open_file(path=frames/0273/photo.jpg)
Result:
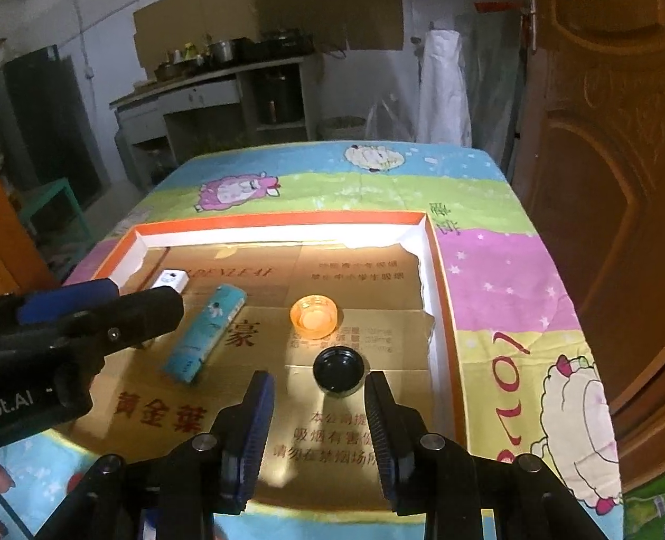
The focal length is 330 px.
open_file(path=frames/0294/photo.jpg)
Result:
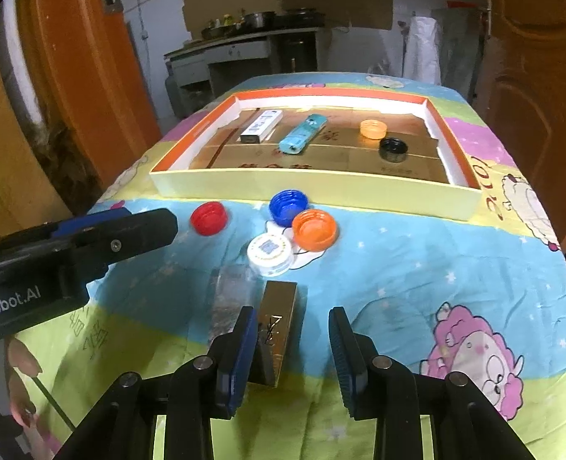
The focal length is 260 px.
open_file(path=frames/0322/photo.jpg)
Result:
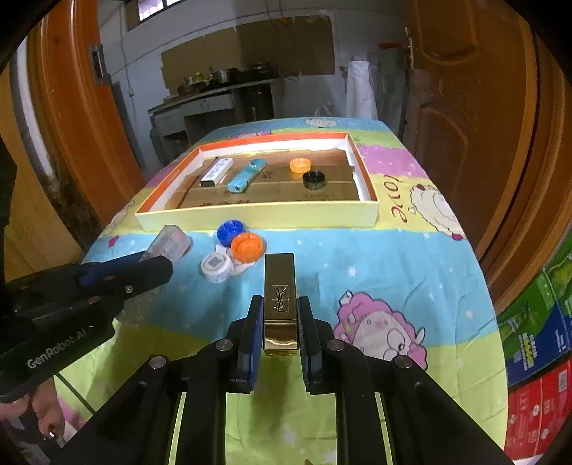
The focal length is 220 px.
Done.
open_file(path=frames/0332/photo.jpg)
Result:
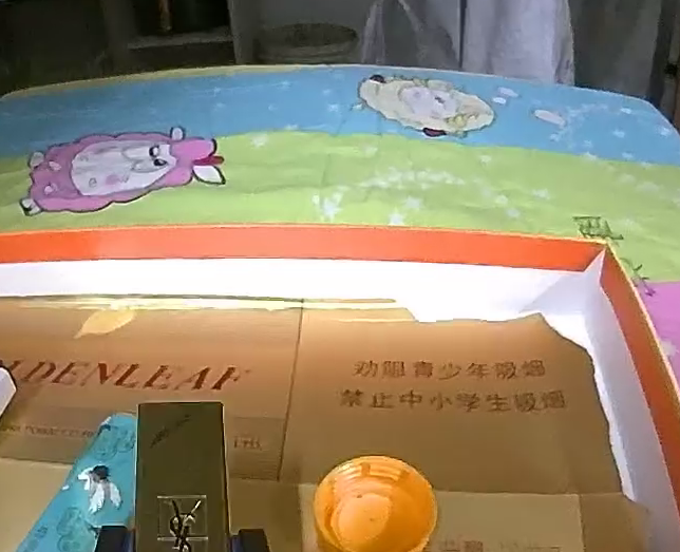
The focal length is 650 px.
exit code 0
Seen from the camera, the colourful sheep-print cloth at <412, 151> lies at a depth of 35.9 centimetres.
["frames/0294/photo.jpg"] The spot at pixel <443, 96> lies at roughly 40.9 centimetres from the camera.
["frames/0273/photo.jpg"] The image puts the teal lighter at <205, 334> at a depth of 20.7 centimetres.
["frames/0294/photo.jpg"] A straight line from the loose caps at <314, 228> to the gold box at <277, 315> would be 7.1 centimetres long.
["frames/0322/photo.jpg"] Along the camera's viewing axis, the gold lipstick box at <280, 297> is 11.8 centimetres out.
